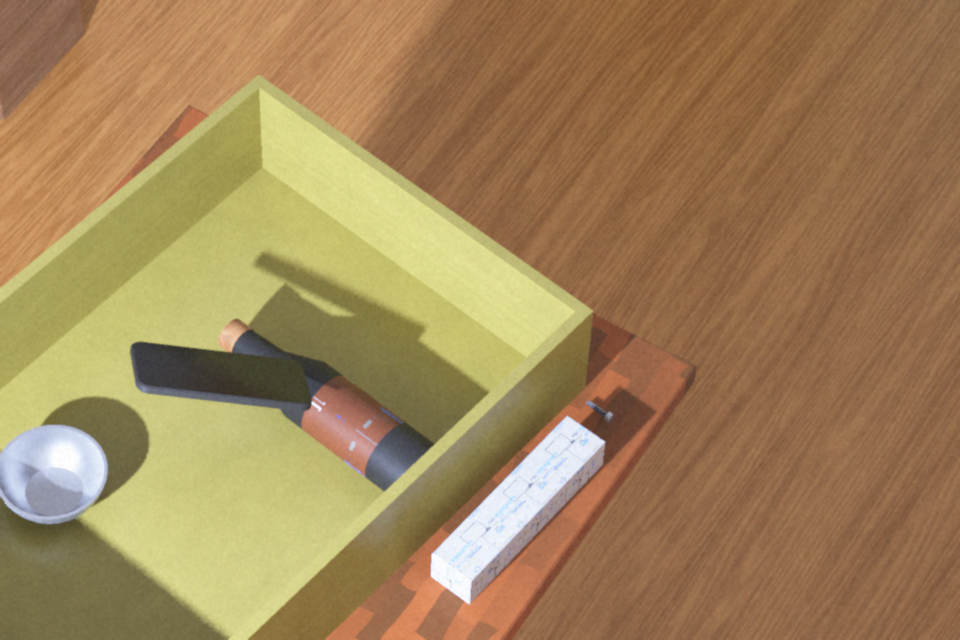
Taking depth into account, the spot at column 413, row 387 and the bottle at column 341, row 414 are 11 centimeters apart.
The spot at column 568, row 365 has a depth from the camera of 268 centimeters.
From the spot at column 568, row 365 to the box at column 517, row 509 it is 14 centimeters.
The camera depth at the spot at column 413, row 387 is 274 centimeters.
From the viewpoint of this photo, the bottle at column 341, row 414 is 265 centimeters away.
